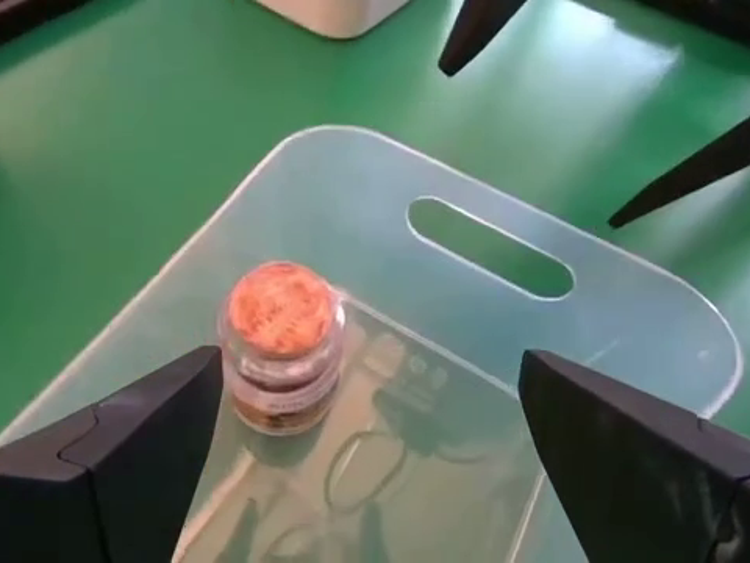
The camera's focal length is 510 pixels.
<question>Which way is the spice jar seen at (x=283, y=311), left or right of the gripper jaws?</question>
<answer>Left</answer>
